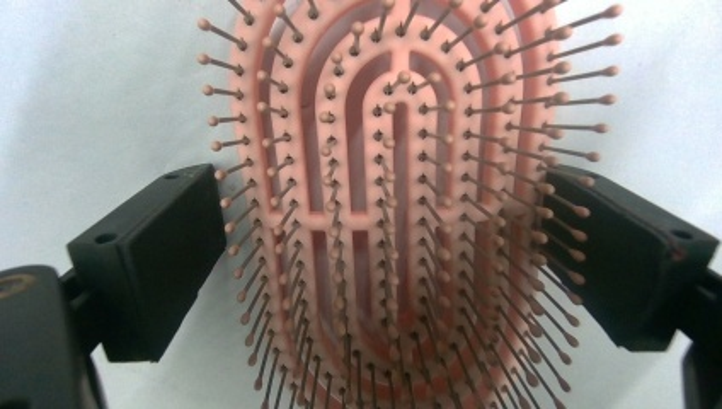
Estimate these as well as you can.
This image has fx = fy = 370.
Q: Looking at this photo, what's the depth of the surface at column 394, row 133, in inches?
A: 3.3 inches
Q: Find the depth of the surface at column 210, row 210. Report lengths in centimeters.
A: 8.8 centimeters
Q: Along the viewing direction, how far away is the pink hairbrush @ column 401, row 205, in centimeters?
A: 8.7 centimeters
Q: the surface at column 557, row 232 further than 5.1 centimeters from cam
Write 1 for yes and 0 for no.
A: 1
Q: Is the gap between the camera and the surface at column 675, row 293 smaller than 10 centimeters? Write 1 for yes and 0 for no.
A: 1
